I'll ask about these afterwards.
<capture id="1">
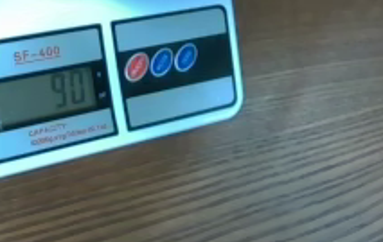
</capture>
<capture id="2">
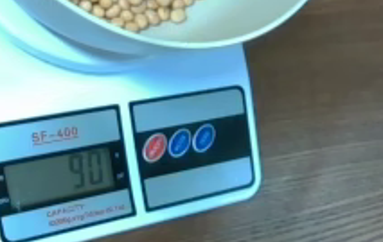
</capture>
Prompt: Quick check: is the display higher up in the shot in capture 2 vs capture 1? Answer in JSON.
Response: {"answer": "no"}

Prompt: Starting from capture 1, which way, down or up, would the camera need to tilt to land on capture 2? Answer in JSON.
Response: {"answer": "up"}

